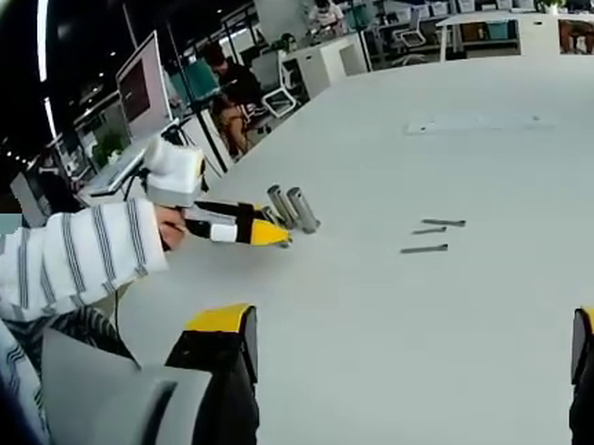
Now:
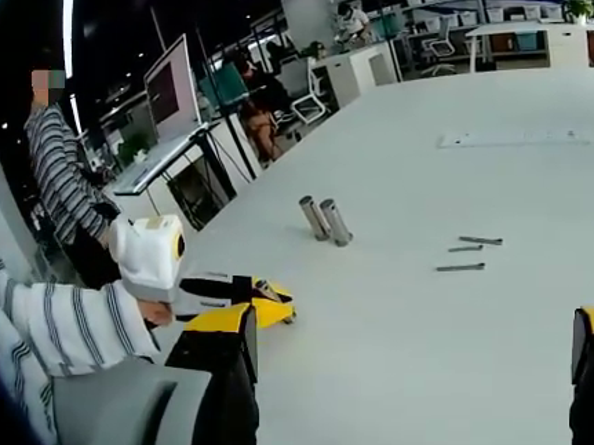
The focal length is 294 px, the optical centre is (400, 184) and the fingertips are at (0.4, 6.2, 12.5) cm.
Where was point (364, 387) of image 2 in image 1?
[336, 373]
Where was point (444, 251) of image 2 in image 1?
[409, 233]
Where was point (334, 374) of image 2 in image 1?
[307, 361]
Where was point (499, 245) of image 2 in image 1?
[462, 227]
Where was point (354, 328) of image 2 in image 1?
[324, 314]
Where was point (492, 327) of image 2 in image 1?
[456, 307]
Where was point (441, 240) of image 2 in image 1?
[406, 223]
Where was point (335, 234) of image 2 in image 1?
[303, 222]
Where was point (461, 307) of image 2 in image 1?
[425, 289]
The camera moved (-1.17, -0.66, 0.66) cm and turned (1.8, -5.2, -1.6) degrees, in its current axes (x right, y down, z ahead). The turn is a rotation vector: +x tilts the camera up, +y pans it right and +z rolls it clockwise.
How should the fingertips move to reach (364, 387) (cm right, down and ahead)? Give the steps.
Match in image 1: (336, 373)
Lens distortion: too large to triangulate
Estimated depth ≈ 20.8 cm
Right of the camera ≈ -3.1 cm
Down from the camera ≈ 17.6 cm
Offset = (right, down, depth) - fingertips = (-3.1, 17.6, 20.8) - (0.4, 6.2, 12.5) = (-3.5, 11.4, 8.3) cm
Between the fingers? no
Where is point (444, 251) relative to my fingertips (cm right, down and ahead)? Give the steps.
Match in image 1: (409, 233)
Lens distortion: too large to triangulate
Estimated depth ≈ 33.0 cm
Right of the camera ≈ 5.1 cm
Down from the camera ≈ 7.7 cm
Offset = (right, down, depth) - fingertips = (5.1, 7.7, 33.0) - (0.4, 6.2, 12.5) = (4.7, 1.5, 20.5) cm
Between the fingers? no
